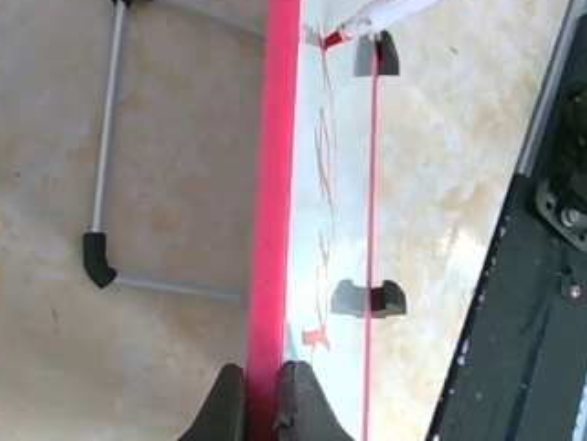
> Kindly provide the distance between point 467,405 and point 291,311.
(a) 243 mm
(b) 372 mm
b
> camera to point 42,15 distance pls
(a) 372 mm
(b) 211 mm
a
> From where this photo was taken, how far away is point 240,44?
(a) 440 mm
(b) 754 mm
a
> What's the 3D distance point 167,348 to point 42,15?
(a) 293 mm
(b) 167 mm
b
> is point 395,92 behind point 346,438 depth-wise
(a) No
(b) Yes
b
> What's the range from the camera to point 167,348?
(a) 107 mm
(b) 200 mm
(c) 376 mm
c
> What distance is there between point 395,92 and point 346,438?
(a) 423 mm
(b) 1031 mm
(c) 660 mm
a
